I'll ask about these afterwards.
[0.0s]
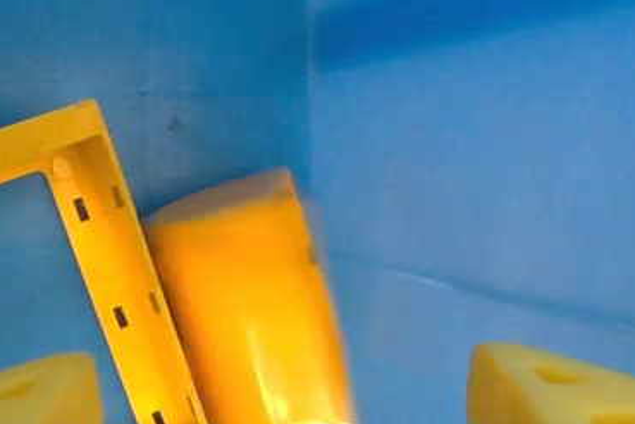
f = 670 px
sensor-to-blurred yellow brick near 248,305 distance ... 12.8 centimetres.
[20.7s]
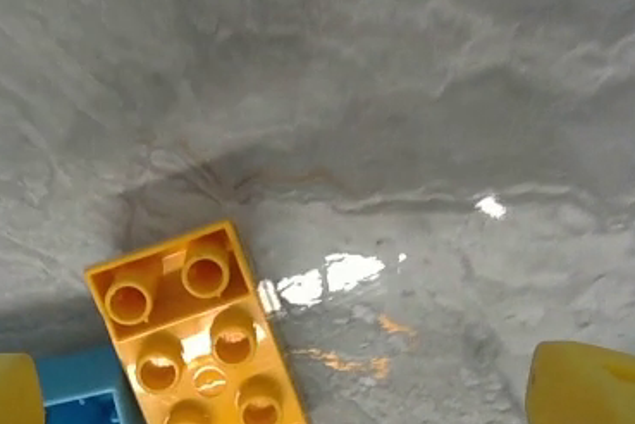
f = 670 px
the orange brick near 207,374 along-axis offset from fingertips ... 3.4 centimetres.
